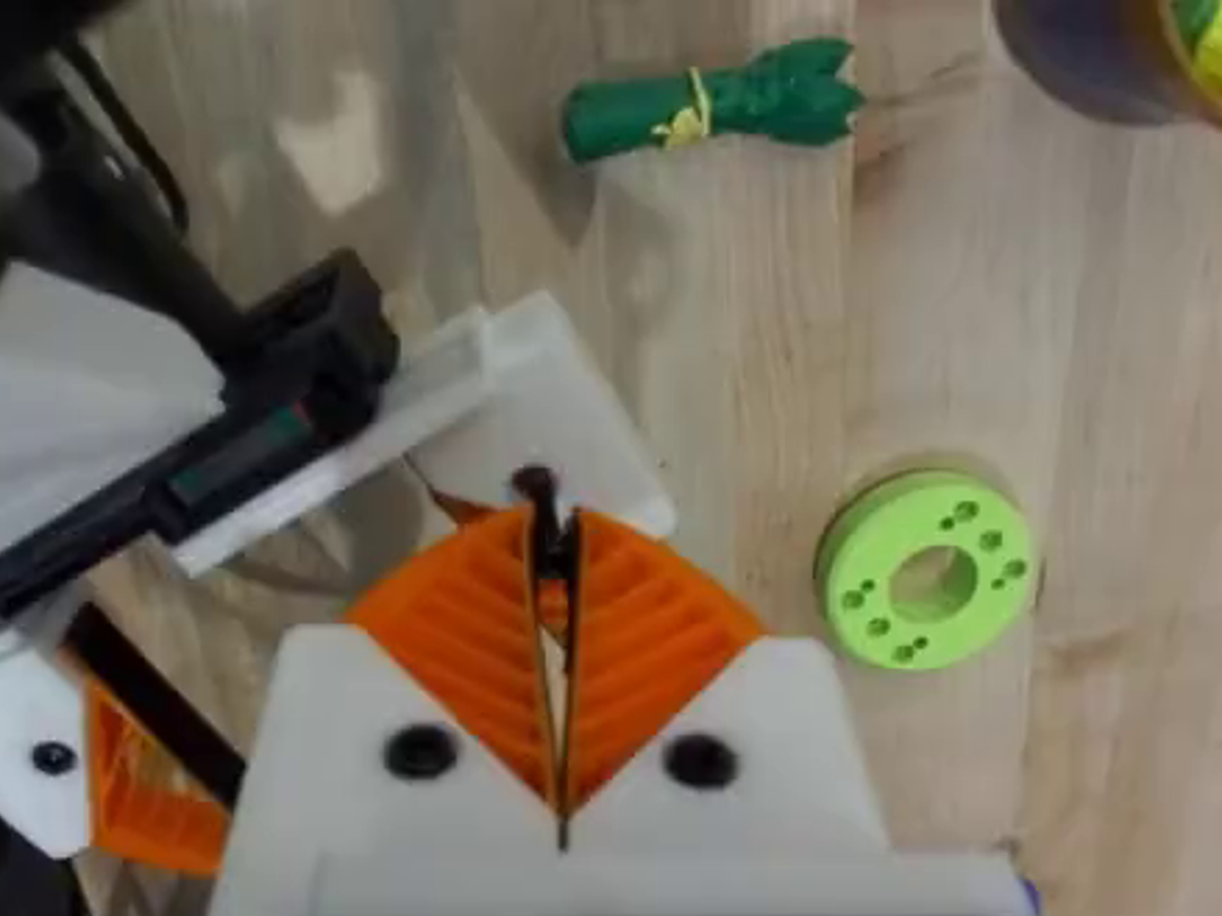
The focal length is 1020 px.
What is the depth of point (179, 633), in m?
0.424
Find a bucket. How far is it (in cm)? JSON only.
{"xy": [1100, 51], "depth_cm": 30.6}
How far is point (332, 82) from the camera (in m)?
0.343
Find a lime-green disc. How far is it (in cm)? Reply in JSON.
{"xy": [928, 558], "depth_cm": 43.8}
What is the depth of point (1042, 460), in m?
0.426
